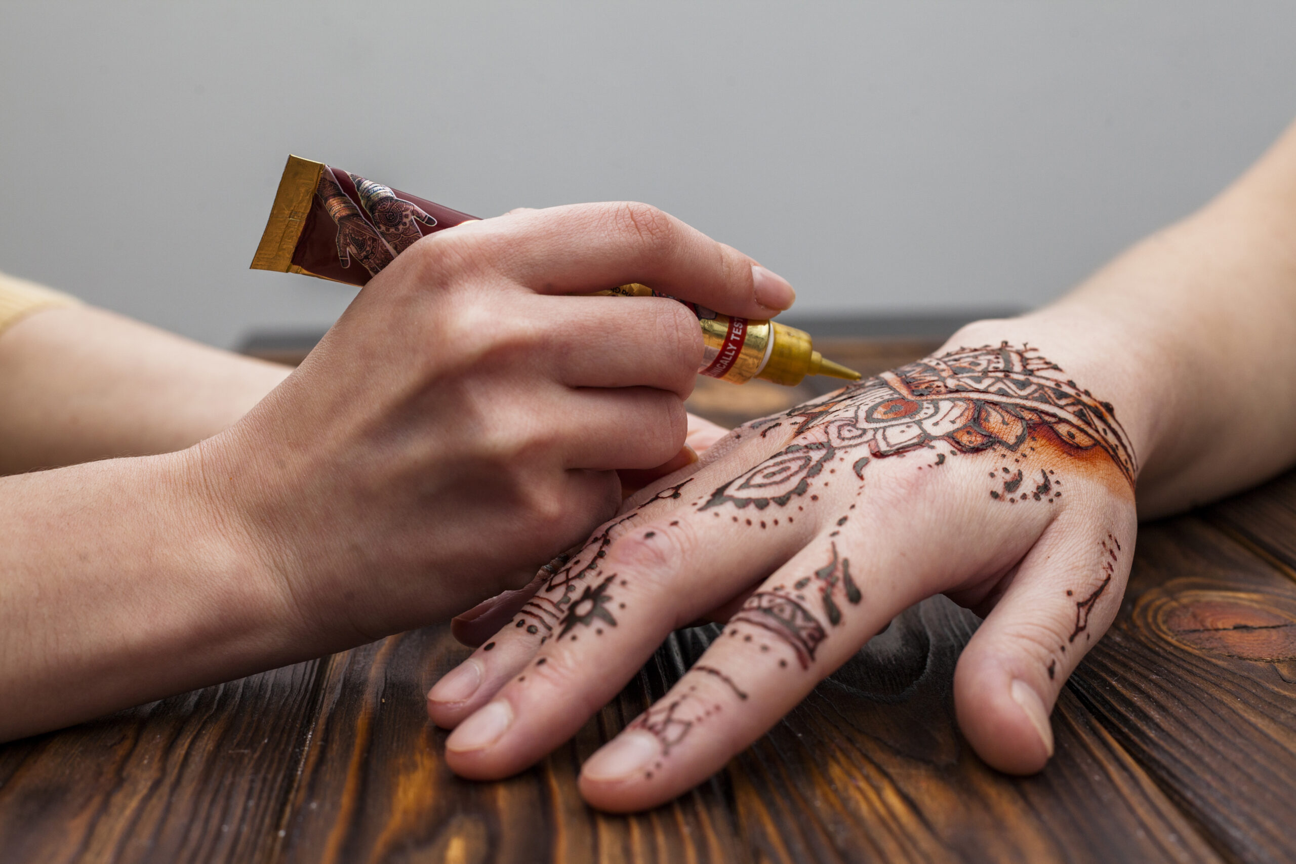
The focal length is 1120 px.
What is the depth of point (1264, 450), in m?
0.345
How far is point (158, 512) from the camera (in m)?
0.242
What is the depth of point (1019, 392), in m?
0.287
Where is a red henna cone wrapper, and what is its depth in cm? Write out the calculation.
Pixel: (397, 218)
Edge pixels: (272, 207), (858, 378)
Size in the image = sqrt((858 - 272)^2 + (378 - 207)^2) = 610 px
Actual size ≈ 13.8 cm
Depth = focal length * actual size / size in the image = 1120 * 13.8 / 610 = 25.3 cm
